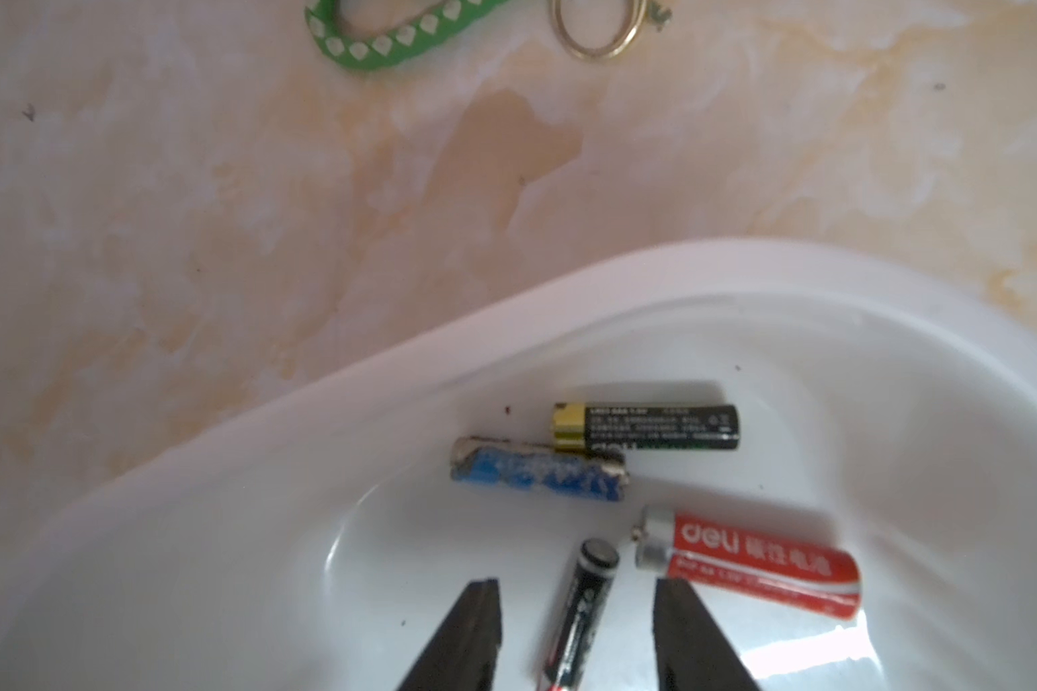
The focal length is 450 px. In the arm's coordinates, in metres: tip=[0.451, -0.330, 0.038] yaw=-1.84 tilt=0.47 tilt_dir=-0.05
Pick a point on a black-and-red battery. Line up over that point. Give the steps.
Black-and-red battery: pixel (573, 634)
Where the gripper would land: (580, 562)
Gap right in the picture ≈ -0.002 m
Gap up in the picture ≈ -0.017 m
Picture right, in the arm's axes = (cos(yaw), sin(yaw)) = (cos(-1.84), sin(-1.84)) = (-0.266, -0.964)
Picture up, in the arm's axes = (-sin(yaw), cos(yaw)) = (0.964, -0.266)
Move = gap right × picture right + gap up × picture up = -0.002 × (-0.266, -0.964) + (-0.017) × (0.964, -0.266) = (-0.016, 0.006) m
Goal = tip + move = (0.451, -0.330) + (-0.016, 0.006) = (0.435, -0.324) m
Length of the move = √((-0.016)² + 0.006²) = 0.017 m
Lined up to begin with (within 0.02 m)? 0.017 < 0.02, so yes
